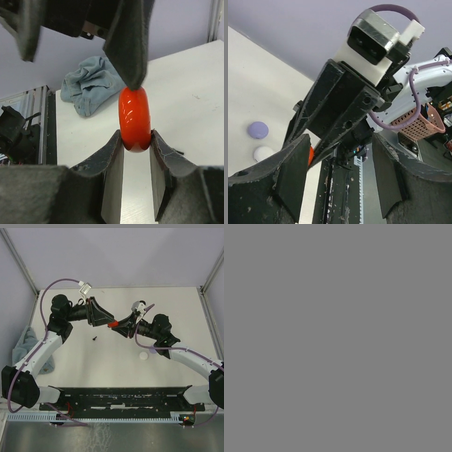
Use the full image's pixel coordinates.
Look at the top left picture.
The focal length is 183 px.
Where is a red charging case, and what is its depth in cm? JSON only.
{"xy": [134, 116], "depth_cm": 11.6}
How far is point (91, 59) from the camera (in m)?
0.638
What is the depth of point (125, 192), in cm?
38.9
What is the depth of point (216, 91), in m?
0.555
